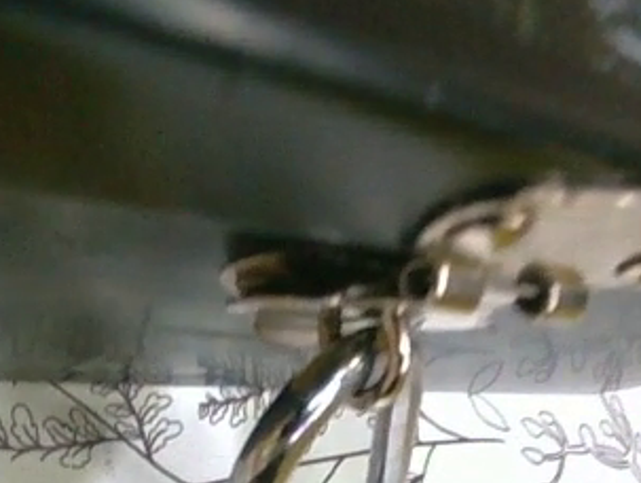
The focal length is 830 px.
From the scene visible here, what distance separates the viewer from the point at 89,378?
0.343 feet

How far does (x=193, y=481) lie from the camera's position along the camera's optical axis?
0.373 feet

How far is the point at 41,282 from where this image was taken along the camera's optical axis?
6.3 cm

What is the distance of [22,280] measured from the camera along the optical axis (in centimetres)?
6.2

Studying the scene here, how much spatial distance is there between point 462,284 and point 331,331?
15 mm

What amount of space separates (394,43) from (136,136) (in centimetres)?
1.3

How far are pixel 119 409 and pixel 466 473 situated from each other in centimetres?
6.6

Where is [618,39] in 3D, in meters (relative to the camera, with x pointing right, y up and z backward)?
(0.016, 0.011, -0.044)

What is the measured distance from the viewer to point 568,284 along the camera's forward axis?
55 mm

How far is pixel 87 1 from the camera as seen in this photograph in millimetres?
32

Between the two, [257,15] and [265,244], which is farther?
[265,244]

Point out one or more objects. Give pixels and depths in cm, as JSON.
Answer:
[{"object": "hasp", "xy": [555, 244], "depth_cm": 4.9}]

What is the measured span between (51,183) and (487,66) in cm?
2.4

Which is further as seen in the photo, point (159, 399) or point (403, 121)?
point (159, 399)

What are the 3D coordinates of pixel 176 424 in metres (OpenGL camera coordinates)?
(-0.020, -0.026, -0.115)

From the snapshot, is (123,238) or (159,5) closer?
(159,5)

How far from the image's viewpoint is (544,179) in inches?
1.63

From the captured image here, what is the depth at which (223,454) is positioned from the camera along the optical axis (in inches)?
4.63
